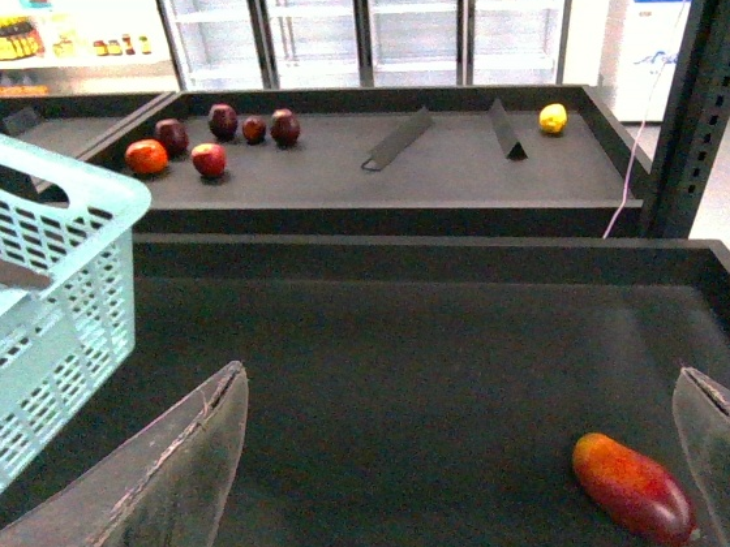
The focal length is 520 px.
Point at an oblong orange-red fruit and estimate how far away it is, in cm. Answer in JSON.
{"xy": [632, 486], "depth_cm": 46.8}
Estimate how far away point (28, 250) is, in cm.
54.2
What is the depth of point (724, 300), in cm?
72.0
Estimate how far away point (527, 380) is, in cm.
64.4
